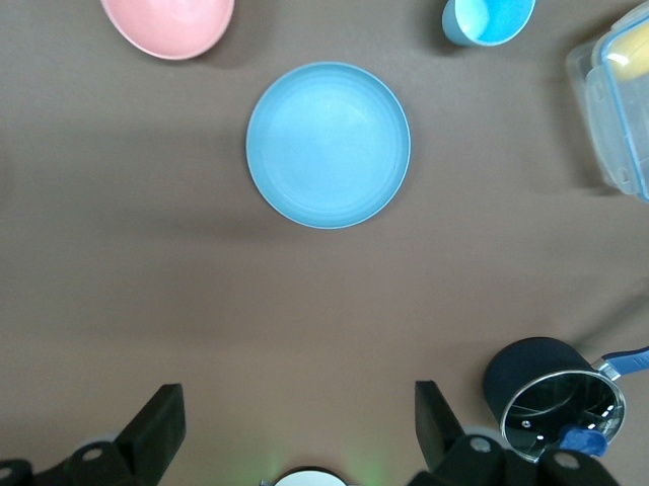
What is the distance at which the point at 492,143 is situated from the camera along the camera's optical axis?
0.491m

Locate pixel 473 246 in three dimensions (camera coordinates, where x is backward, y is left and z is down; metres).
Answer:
(-0.537, -0.200, 0.003)

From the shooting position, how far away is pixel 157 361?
597mm

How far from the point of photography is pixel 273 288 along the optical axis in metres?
0.557

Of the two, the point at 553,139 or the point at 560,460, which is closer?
the point at 560,460

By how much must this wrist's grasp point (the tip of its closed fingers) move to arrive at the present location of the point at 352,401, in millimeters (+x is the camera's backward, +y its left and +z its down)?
(-460, -51, 191)

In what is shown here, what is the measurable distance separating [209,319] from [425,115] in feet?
1.337

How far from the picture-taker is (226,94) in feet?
1.549

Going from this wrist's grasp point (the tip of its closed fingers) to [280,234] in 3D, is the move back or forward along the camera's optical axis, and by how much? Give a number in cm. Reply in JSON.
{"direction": "forward", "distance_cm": 36.7}

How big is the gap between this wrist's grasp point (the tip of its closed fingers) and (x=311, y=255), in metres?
0.380

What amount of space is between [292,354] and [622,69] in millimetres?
534

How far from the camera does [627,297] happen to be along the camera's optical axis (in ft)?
1.852

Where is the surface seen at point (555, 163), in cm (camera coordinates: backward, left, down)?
(-50.0, -29.3, -10.4)

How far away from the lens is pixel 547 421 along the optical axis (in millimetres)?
582

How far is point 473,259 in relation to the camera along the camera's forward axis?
544mm

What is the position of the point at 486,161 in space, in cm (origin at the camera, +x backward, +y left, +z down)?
(-49.9, -20.3, -10.6)

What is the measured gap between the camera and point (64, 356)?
0.594m

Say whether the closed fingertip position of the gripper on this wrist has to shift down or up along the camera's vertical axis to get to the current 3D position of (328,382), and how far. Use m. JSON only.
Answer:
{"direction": "down", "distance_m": 0.155}

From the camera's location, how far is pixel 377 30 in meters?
0.449

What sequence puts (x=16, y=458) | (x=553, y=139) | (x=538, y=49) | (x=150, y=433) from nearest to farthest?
(x=150, y=433) < (x=538, y=49) < (x=553, y=139) < (x=16, y=458)

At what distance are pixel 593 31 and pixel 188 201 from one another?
0.530 metres

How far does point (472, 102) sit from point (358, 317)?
324 mm

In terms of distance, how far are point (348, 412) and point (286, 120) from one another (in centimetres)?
45.8

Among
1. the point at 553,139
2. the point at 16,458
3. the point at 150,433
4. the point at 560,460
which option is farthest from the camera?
the point at 16,458

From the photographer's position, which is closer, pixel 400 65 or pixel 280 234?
pixel 400 65

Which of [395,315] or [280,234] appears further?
[395,315]

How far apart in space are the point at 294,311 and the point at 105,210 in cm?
29.0
